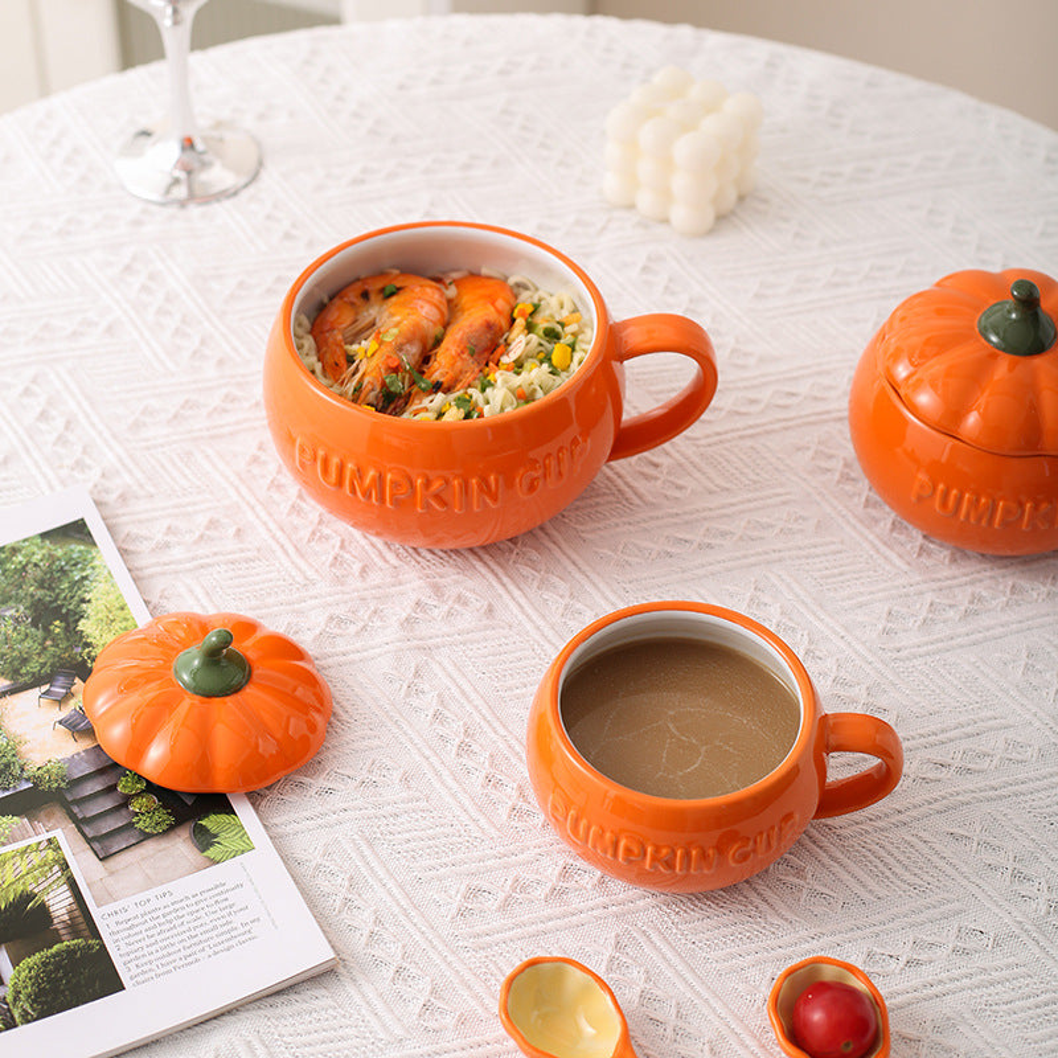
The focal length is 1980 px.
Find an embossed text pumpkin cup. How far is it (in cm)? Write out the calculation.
Pixel: (471, 451)
Opposite edges: (269, 419), (713, 380)
Apparent size = √((713 - 269)² + (419 - 380)²) = 446 px
Actual size ≈ 17.8 cm
Distance from the camera = focal length × actual size / apparent size = 1980 × 17.8 / 446 = 79.0 cm
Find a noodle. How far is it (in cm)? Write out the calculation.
Pixel: (516, 368)
Opposite edges: (323, 384), (590, 344)
Apparent size = √((590 - 323)² + (384 - 344)²) = 270 px
Actual size ≈ 11.1 cm
Distance from the camera = focal length × actual size / apparent size = 1980 × 11.1 / 270 = 81.4 cm
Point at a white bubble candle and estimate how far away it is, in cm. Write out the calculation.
Pixel: (681, 150)
Opposite edges: (612, 204), (754, 95)
Apparent size = √((754 - 612)² + (204 - 95)²) = 179 px
Actual size ≈ 8.7 cm
Distance from the camera = focal length × actual size / apparent size = 1980 × 8.7 / 179 = 96.2 cm
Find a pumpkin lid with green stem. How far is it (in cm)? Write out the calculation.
Pixel: (208, 702)
Opposite edges: (83, 692), (329, 713)
Apparent size = √((329 - 83)² + (713 - 692)²) = 247 px
Actual size ≈ 9.2 cm
Distance from the camera = focal length × actual size / apparent size = 1980 × 9.2 / 247 = 73.7 cm
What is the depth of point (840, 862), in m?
0.733
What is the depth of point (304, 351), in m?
0.809
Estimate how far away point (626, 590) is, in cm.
81.8
